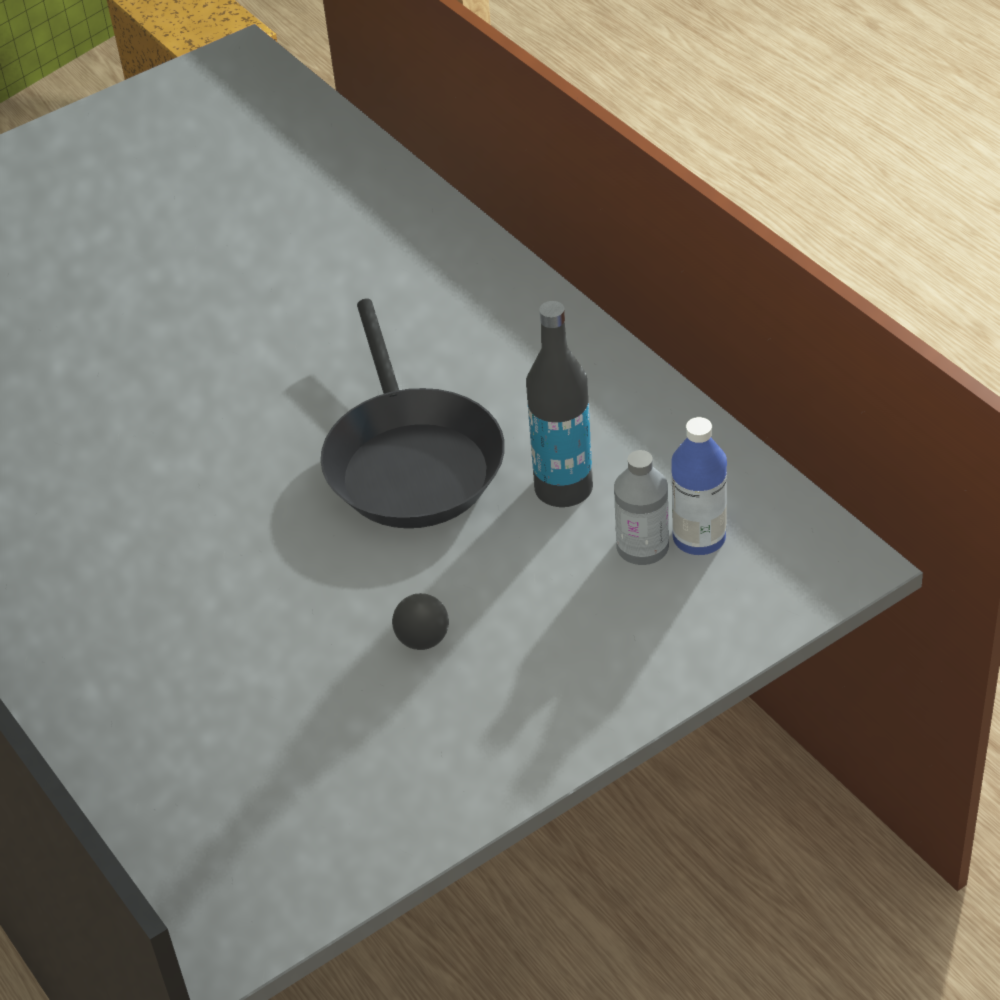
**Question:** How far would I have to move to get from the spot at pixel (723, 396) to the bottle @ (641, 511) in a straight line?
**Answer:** 0.58 meters.

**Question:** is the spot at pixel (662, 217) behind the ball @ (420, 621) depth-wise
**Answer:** Yes.

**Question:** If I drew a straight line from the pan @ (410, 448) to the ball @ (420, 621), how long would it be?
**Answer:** 0.36 meters.

